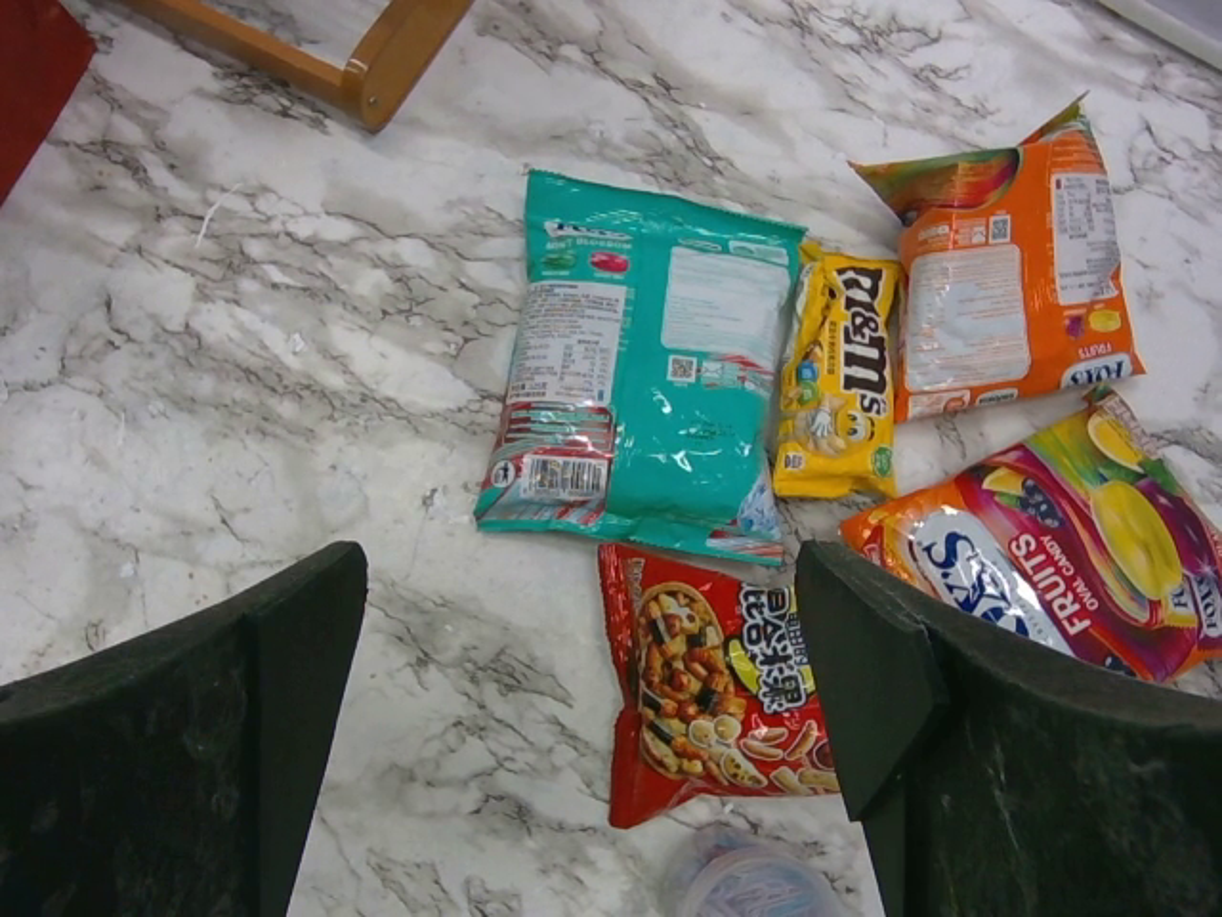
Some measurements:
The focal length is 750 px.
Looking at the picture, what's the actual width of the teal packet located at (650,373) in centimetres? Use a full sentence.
The width across the teal packet located at (650,373) works out to 11.9 cm.
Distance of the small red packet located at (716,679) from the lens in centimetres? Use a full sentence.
The small red packet located at (716,679) appears at a camera distance of 28.2 cm.
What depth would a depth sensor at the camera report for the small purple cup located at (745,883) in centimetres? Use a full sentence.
The distance from the camera to the small purple cup located at (745,883) is 27.0 cm.
